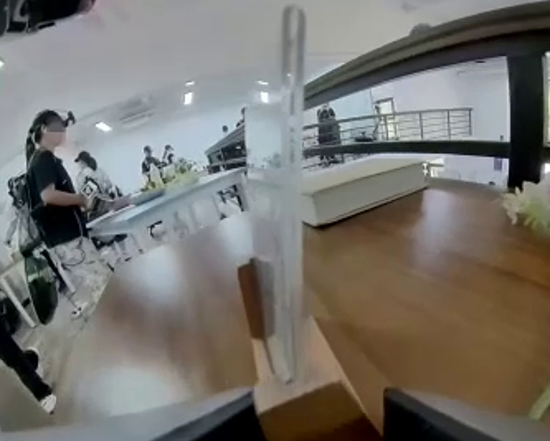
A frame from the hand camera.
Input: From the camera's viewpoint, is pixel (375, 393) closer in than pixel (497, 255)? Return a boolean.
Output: True
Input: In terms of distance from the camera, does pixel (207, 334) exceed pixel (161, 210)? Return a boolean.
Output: False
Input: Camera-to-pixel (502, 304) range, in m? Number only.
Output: 0.109
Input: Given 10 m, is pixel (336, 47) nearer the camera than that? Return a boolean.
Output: True
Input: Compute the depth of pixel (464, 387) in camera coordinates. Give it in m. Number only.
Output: 0.077
